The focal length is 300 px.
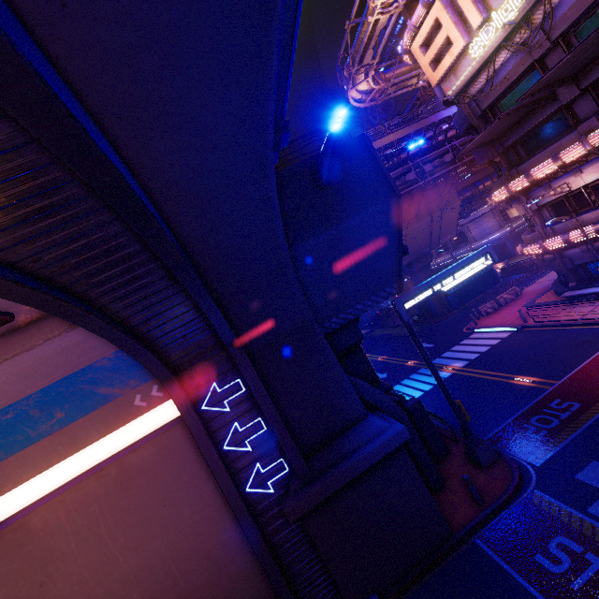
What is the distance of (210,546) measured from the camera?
9312mm

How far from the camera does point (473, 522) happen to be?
383 inches

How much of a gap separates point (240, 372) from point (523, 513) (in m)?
9.92

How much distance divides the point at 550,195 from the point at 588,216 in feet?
8.22

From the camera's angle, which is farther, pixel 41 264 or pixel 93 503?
pixel 93 503

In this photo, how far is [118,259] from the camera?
552cm

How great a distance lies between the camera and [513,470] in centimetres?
1078

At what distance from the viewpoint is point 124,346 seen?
7391 mm

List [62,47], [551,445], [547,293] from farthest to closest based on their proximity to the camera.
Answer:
[547,293]
[551,445]
[62,47]

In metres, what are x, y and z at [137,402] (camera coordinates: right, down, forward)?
(-4.92, 3.13, 9.07)

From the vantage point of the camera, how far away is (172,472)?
9414mm

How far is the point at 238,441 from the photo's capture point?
30.7 feet

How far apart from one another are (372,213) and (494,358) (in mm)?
15104

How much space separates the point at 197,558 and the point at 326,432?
5389 mm

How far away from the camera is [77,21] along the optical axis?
2654mm

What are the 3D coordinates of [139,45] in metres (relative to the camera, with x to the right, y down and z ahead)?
(-1.65, -2.63, 3.11)

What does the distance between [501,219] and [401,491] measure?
50694 millimetres

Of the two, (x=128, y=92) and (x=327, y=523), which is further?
(x=327, y=523)

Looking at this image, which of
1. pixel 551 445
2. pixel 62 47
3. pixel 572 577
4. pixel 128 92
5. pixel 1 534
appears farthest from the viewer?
pixel 551 445

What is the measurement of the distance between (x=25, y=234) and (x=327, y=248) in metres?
8.30

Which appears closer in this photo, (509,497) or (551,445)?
(509,497)

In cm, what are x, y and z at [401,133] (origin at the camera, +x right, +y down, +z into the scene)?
(965, -1578, 2845)

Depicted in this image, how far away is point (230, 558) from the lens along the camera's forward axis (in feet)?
30.7
